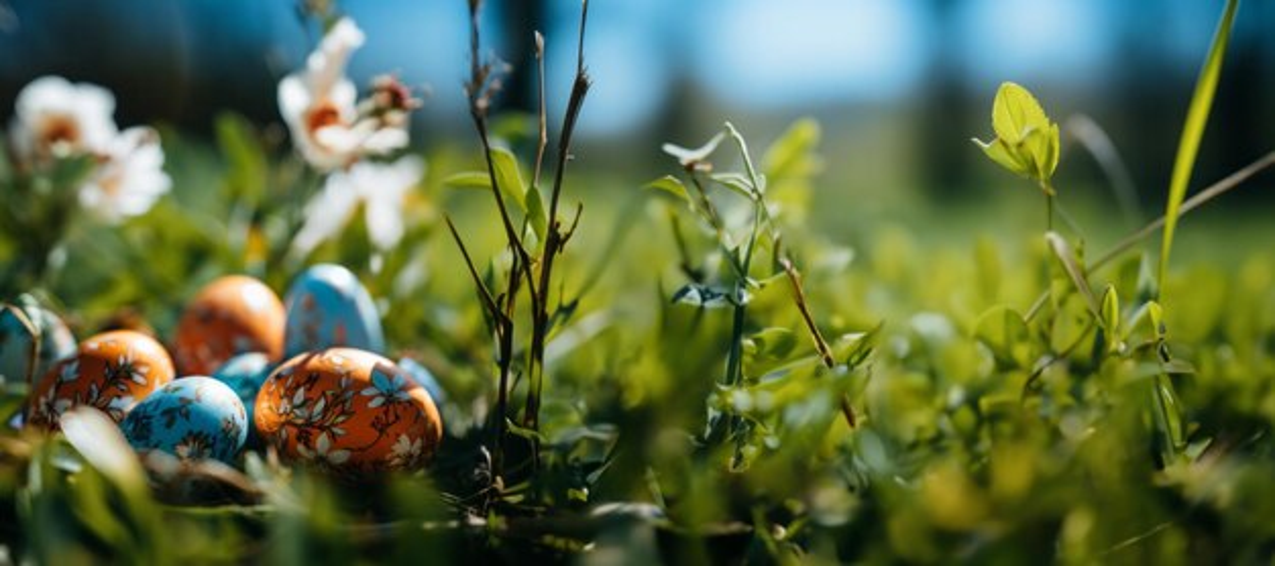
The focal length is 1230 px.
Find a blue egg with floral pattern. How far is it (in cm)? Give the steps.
Position in the image: (190, 420)
Edge pixels: (121, 424), (247, 420)
Size in the image = √((247 - 121)² + (424 - 420)²) = 126 px
True size ≈ 3.9 cm
Distance = focal length · true size / size in the image = 1230 · 3.9 / 126 = 38.1 cm
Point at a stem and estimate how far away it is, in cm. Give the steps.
Position in the image: (815, 334)
Edge pixels: (783, 257), (854, 426)
Size in the image = √((854 - 783)² + (426 - 257)²) = 183 px
True size ≈ 5.5 cm
Distance = focal length · true size / size in the image = 1230 · 5.5 / 183 = 37.0 cm
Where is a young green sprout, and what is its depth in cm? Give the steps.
Position in the image: (1023, 139)
Edge pixels: (1003, 84), (1051, 229)
Size in the image = √((1051 - 1003)² + (229 - 84)²) = 153 px
True size ≈ 4.5 cm
Distance = focal length · true size / size in the image = 1230 · 4.5 / 153 = 36.2 cm
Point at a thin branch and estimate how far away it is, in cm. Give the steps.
Position in the image: (542, 112)
Edge pixels: (538, 186), (542, 35)
Size in the image = √((542 - 538)² + (186 - 35)²) = 151 px
True size ≈ 4.2 cm
Distance = focal length · true size / size in the image = 1230 · 4.2 / 151 = 34.2 cm
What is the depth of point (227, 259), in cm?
63.6
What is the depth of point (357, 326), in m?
0.46
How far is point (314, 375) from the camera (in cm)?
39.4
